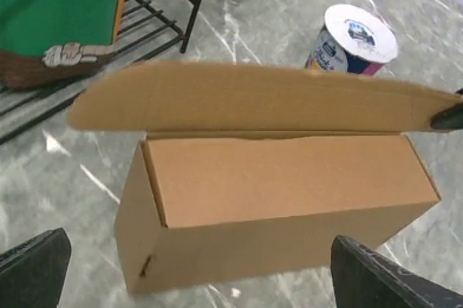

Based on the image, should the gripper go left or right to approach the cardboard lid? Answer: Left
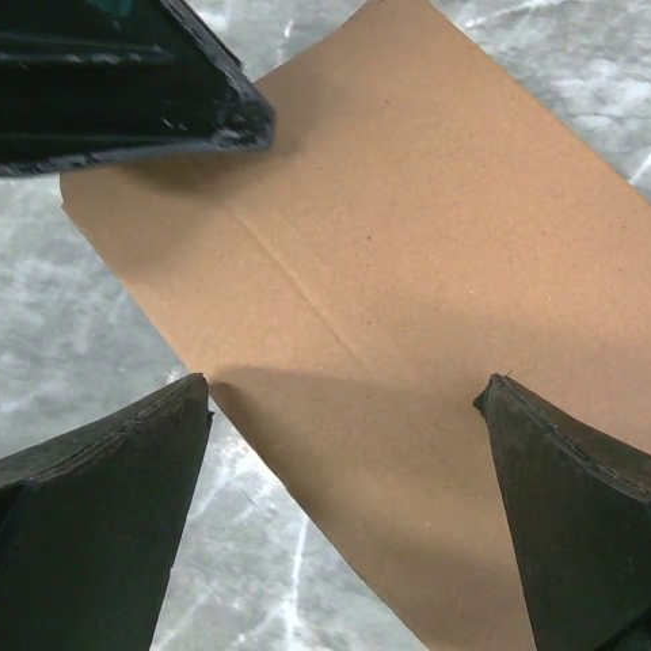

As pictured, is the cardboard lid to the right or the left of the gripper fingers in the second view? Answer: Right
